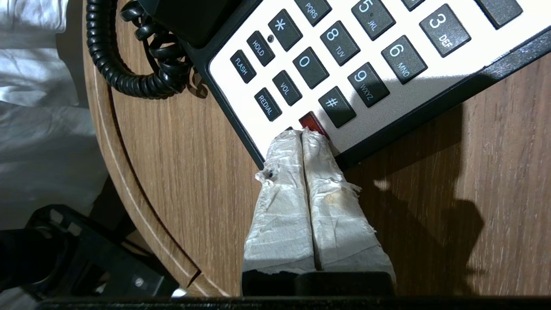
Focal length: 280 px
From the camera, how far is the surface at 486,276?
About 144 millimetres.
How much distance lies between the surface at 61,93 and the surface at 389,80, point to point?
roughly 432 millimetres
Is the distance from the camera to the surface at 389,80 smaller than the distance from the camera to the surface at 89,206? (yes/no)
Yes.
